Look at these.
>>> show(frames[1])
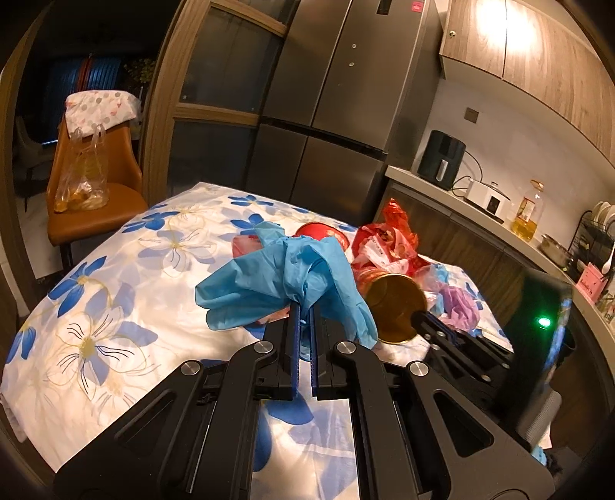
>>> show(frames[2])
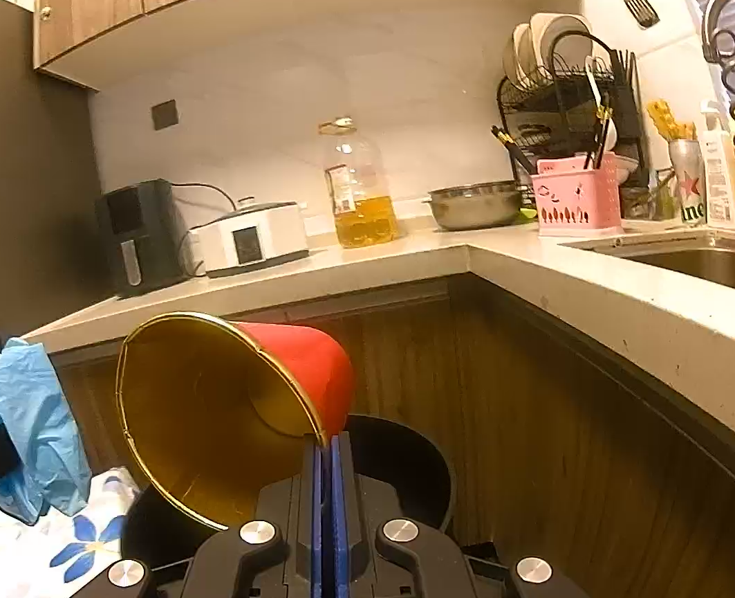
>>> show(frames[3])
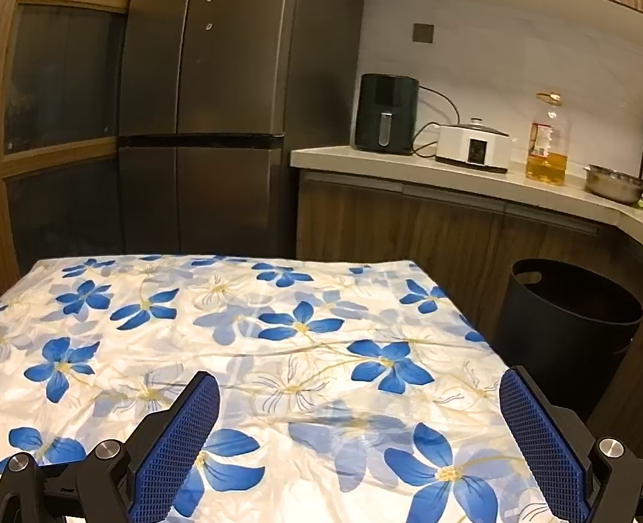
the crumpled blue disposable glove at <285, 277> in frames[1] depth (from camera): 115 millimetres.
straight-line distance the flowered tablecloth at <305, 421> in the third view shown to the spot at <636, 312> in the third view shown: 486 millimetres.
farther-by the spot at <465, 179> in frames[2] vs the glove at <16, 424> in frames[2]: 1163 millimetres.
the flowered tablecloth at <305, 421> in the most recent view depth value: 294 millimetres.
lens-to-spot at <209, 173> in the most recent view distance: 1059 millimetres.
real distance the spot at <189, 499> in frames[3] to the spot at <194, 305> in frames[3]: 284 millimetres.
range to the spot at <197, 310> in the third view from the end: 202 millimetres.
